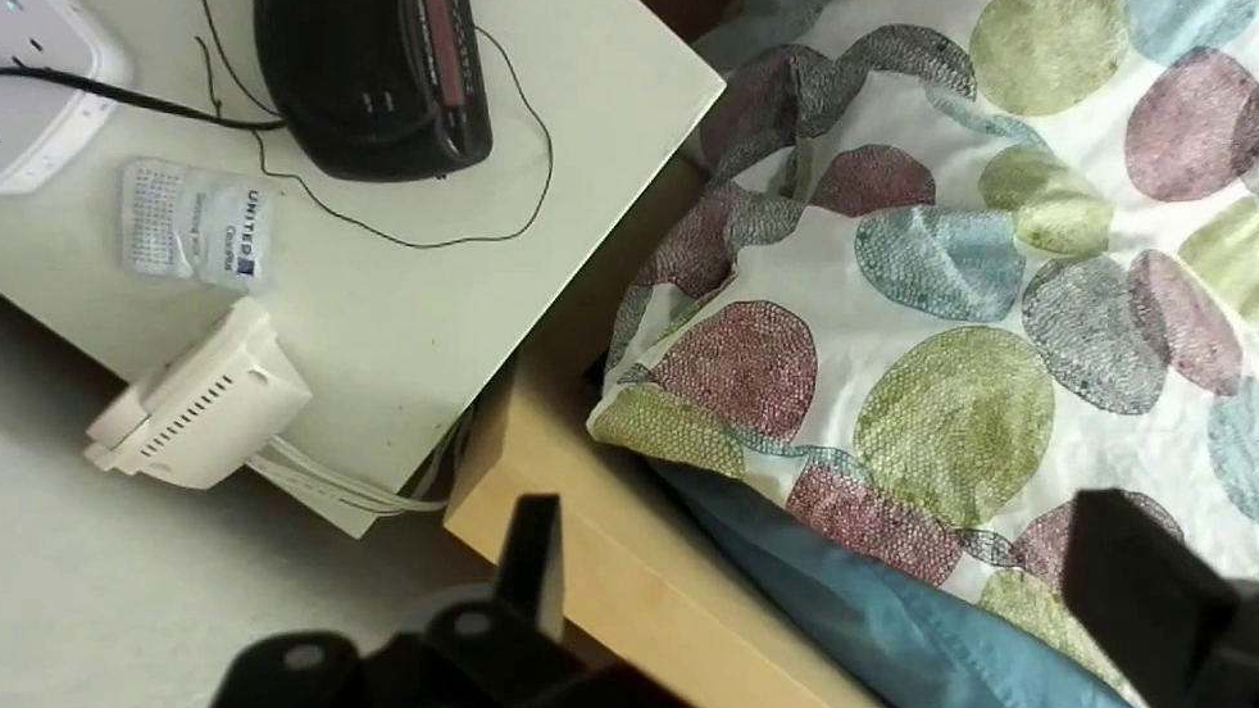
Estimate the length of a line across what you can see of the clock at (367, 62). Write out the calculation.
True span ≈ 11.0 cm
Opposite edges: (259, 62), (480, 62)
Apparent span = 480 − 259 = 221 px
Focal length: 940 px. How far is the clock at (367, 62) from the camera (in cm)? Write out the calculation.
Distance = focal length × true span ÷ apparent span = 940 × 11.0 ÷ 221 = 46.8 cm
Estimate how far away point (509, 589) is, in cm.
12.7
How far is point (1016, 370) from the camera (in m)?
0.61
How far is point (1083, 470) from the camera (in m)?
0.61
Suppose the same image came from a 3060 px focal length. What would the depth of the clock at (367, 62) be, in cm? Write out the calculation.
Distance = focal length × true span ÷ apparent span = 3060 × 11.0 ÷ 221 = 152.3 cm
